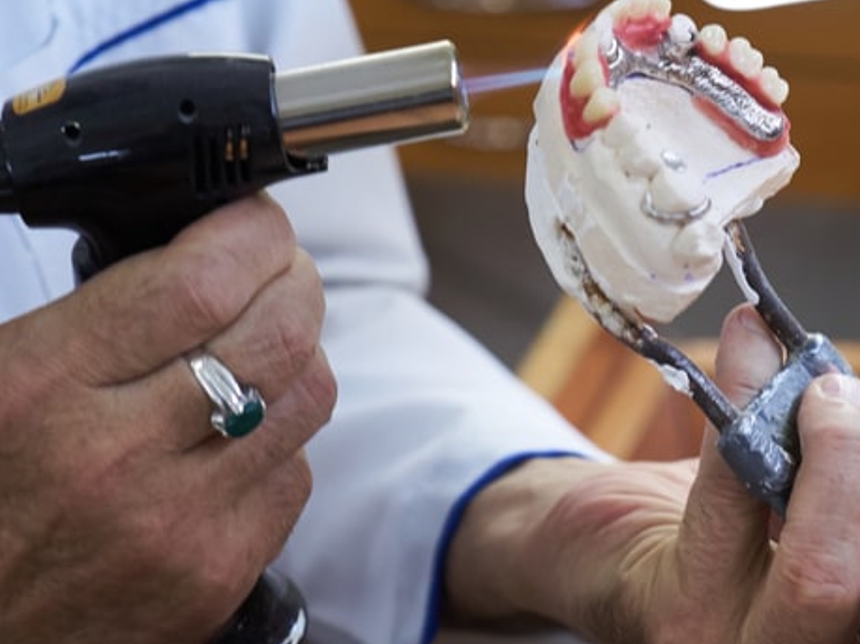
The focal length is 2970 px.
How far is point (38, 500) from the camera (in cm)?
68.8
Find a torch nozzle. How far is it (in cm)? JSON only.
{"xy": [371, 102], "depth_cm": 66.1}
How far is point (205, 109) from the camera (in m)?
0.68
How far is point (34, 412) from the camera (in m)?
0.68
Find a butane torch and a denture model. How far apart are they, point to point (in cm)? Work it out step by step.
Butane torch: pixel (190, 171), depth ≈ 68.0 cm
Denture model: pixel (652, 156), depth ≈ 66.3 cm
Gap in the image plane ≈ 10.6 cm
Depth gap = 68.0 - 66.3 = 1.7 cm
Distance = √(gap in the image plane² + depth gap²) = √(10.6² + 1.7²) = 10.7 cm
